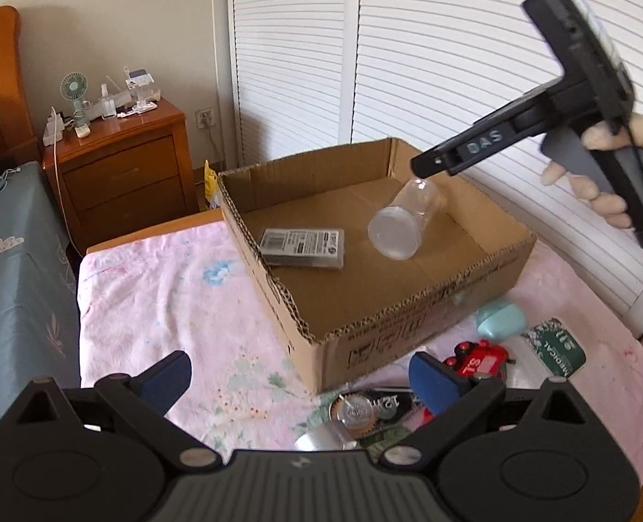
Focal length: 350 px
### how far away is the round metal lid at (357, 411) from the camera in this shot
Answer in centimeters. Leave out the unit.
23.5

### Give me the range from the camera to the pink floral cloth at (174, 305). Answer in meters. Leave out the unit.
0.313

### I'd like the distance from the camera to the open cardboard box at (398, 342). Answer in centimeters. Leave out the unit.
25.9

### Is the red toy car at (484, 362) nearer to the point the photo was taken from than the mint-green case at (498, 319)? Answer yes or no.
Yes.

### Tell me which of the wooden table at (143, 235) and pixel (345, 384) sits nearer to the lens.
pixel (345, 384)

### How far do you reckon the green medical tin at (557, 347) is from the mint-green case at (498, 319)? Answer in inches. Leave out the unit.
2.5

